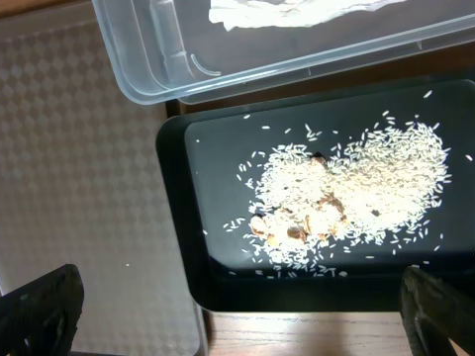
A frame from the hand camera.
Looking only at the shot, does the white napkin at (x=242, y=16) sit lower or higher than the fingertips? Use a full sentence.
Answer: The white napkin at (x=242, y=16) is higher in the shot.
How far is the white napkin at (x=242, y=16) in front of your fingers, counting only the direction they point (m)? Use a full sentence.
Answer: For the fingertips to be even with the white napkin at (x=242, y=16), the arm must advance 0.202 meters.
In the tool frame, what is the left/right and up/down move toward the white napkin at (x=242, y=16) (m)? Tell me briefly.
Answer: Move 0.004 meters right and 0.081 meters up.
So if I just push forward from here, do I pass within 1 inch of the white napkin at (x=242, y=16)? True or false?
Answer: False.
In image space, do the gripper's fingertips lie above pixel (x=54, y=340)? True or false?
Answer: True.
